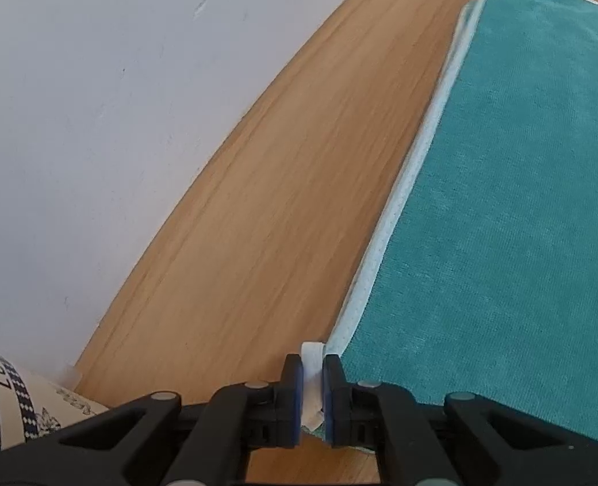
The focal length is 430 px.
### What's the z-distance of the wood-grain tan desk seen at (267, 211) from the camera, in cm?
22.1 cm

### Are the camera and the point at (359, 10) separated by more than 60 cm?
No

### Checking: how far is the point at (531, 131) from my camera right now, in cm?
21.3 cm

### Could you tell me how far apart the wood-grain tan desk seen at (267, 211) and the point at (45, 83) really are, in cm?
12.7 cm

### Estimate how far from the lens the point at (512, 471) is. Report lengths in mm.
58 mm

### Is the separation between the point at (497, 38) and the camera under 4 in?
No

